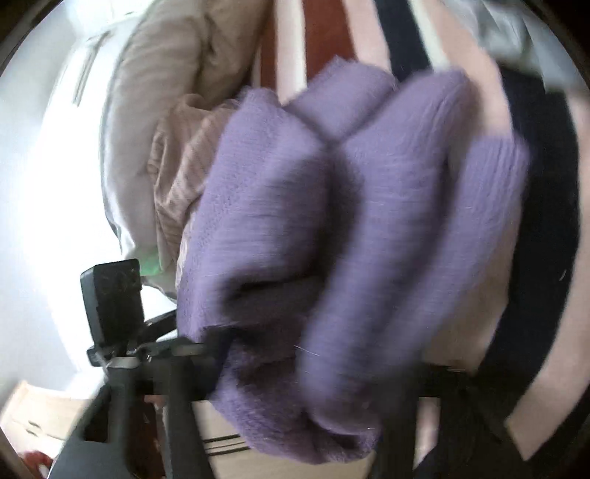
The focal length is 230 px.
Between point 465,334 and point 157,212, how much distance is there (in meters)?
0.291

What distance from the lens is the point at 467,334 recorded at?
92 mm

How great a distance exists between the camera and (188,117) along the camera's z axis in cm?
20.3

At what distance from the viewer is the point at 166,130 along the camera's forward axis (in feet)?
0.644

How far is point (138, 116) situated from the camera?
0.181 meters

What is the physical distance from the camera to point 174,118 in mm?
199

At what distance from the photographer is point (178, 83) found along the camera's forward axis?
0.642 ft

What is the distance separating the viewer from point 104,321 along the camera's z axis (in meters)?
0.118

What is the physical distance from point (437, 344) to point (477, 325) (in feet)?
0.105

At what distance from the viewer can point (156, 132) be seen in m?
0.199

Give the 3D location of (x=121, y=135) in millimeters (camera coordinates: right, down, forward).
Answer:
(-192, -131, 181)

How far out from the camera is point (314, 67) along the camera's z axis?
18.9cm

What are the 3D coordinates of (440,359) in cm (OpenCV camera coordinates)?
(9.7, 7.0, 10.8)

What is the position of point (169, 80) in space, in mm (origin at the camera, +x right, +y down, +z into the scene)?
(-145, -204, 188)
